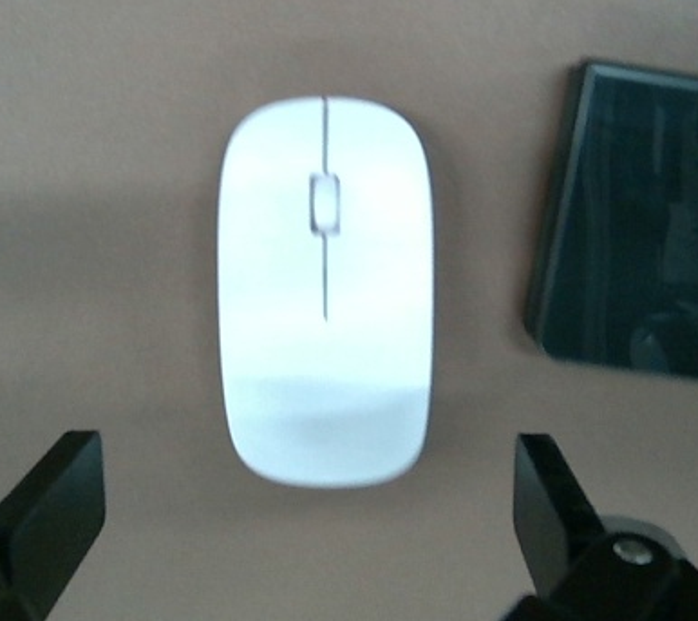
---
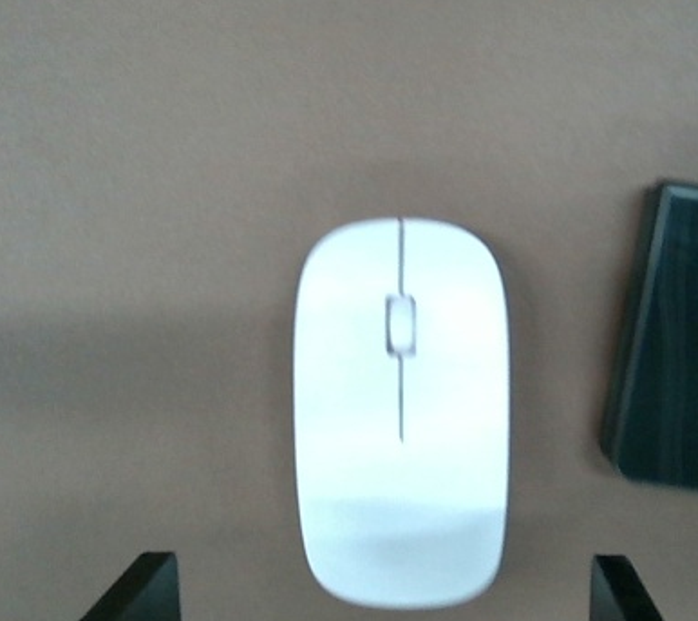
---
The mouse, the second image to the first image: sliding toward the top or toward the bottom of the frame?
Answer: toward the top
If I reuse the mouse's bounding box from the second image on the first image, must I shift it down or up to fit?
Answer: up
